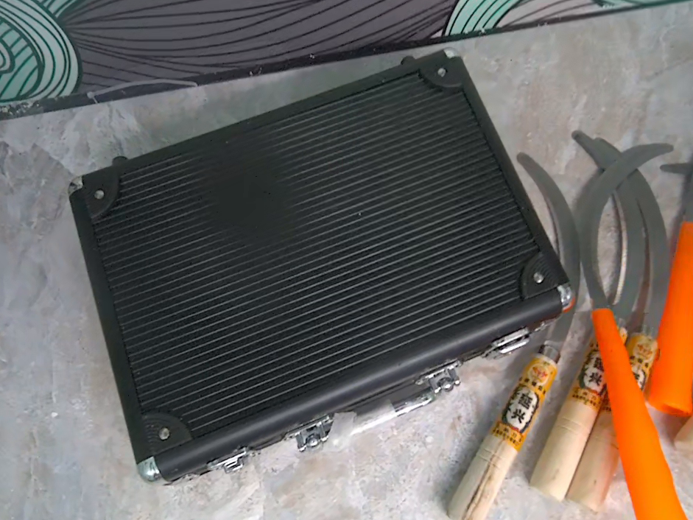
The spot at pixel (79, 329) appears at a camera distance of 390 mm.
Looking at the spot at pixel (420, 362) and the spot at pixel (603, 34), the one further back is the spot at pixel (603, 34).
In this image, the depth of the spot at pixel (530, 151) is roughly 427 mm.
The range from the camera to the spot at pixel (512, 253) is 329 mm.
